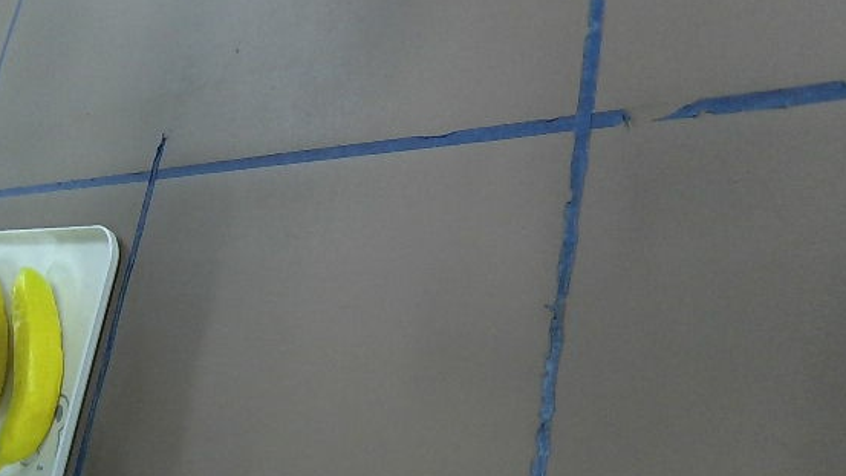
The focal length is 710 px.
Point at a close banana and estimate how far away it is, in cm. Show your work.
Pixel: (37, 339)
Opposite edges: (17, 461), (45, 282)
Apparent span = √((45 - 17)² + (461 - 282)²) = 181 px
Physical span ≈ 16.6 cm
Depth = focal length × physical span / apparent span = 710 × 16.6 / 181 = 65.1 cm
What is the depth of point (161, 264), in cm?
60.2
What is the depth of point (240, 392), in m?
0.506
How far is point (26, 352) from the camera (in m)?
0.630
